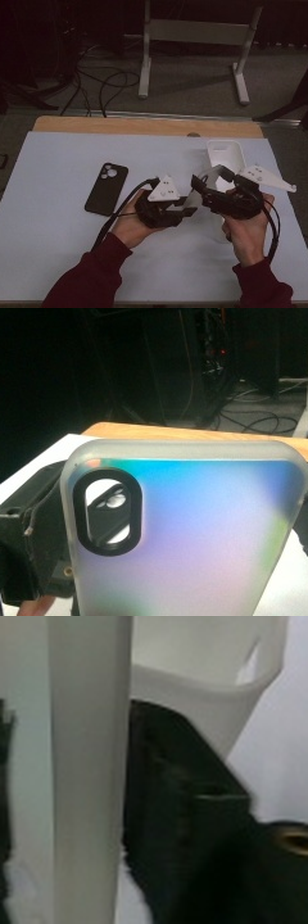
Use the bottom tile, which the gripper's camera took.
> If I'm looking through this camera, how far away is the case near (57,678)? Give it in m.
0.068 meters
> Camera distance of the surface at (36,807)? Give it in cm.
8.4 centimeters
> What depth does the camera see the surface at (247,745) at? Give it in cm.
30.5 centimeters
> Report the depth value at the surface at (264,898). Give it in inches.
2.9 inches
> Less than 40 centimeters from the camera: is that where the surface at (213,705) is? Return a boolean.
true
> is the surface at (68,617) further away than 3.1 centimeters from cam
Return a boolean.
true
